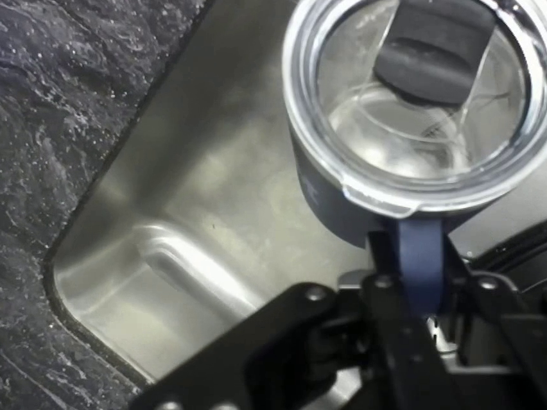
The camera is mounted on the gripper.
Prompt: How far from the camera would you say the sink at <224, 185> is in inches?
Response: 17.1

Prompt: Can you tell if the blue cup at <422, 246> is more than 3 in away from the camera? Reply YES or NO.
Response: YES.

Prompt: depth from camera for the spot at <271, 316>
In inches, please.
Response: 4.4

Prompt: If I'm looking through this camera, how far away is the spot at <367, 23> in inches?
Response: 6.1

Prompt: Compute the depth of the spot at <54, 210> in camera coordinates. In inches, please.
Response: 12.7

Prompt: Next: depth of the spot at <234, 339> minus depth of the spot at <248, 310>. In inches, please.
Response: -13.2

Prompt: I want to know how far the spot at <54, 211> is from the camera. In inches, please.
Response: 12.7

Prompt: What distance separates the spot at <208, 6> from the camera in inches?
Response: 10.7

